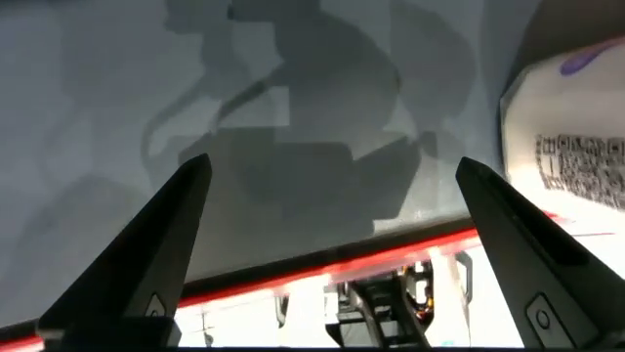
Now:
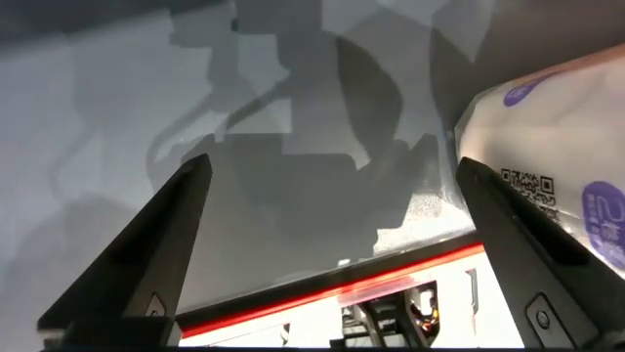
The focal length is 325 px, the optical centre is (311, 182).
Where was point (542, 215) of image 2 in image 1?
on the gripper
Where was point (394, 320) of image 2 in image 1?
[389, 306]
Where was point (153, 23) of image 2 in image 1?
out of view
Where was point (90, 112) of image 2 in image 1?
[132, 62]
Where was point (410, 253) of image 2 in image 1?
[445, 225]
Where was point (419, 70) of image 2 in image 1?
[467, 40]
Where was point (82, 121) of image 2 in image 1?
[124, 70]
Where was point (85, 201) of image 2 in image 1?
[123, 155]
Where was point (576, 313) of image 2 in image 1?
on the gripper
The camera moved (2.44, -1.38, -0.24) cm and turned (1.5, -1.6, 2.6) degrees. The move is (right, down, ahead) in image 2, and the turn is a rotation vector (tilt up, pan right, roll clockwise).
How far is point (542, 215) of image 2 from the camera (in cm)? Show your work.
Match in image 1: it moves with the camera, so can't triangulate
Estimated depth ≈ 9.2 cm
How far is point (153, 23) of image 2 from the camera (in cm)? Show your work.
Match in image 1: out of view, so can't triangulate
Estimated depth ≈ 14.7 cm
